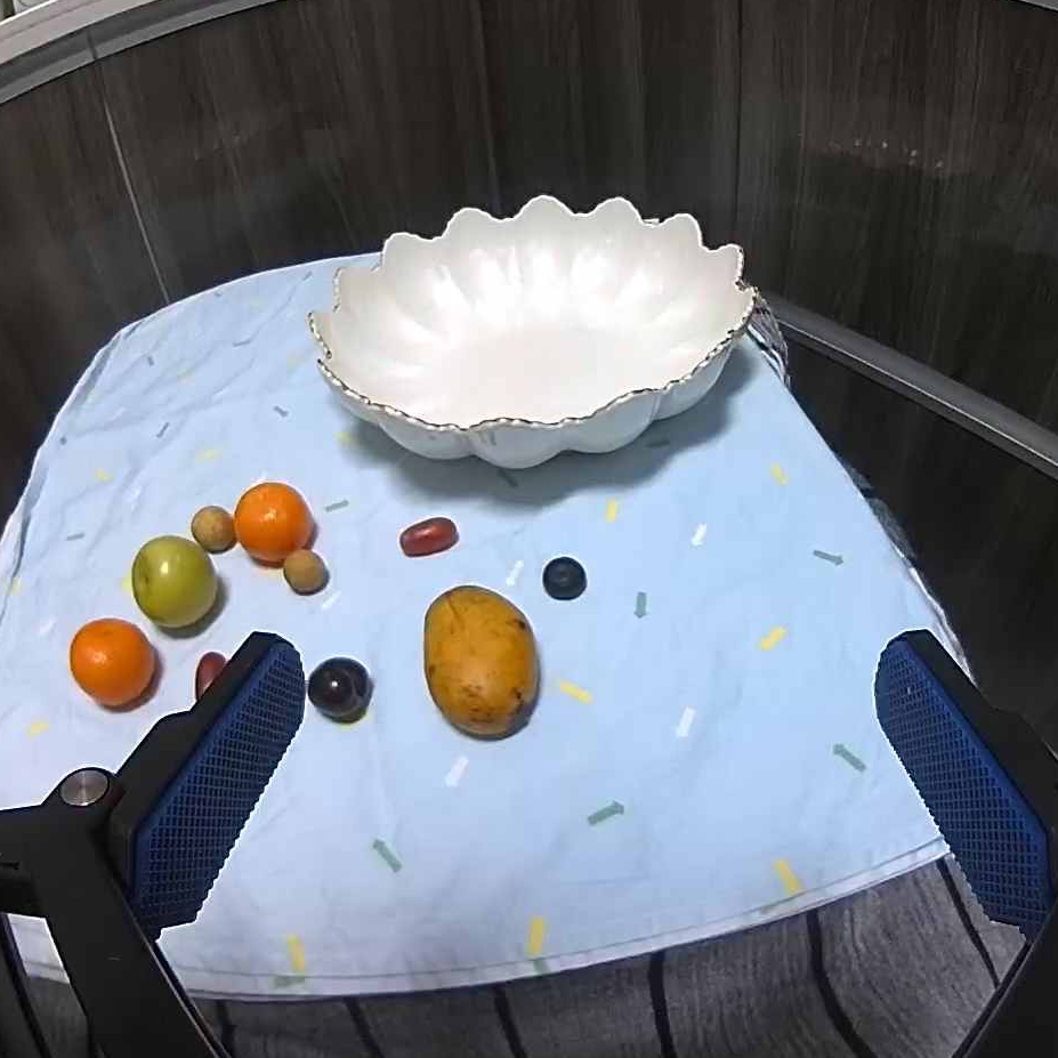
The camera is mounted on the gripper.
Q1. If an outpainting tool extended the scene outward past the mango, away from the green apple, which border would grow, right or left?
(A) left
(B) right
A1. (B)

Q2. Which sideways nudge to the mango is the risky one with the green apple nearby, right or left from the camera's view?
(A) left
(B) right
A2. (A)

